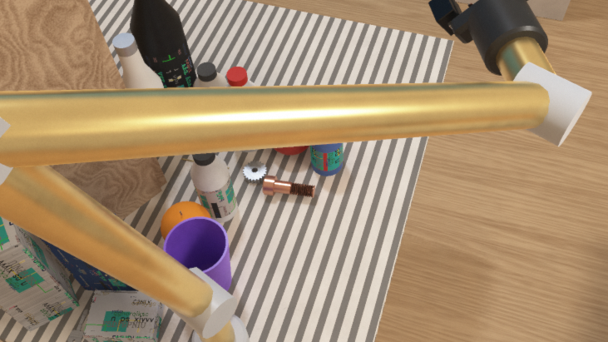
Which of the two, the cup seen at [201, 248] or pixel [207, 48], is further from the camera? Pixel [207, 48] lies farther out.
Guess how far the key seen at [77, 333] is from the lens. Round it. Roughly 84 cm.
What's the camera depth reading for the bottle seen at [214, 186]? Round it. About 85 cm from the camera.
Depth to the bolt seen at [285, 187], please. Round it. The depth is 93 cm.
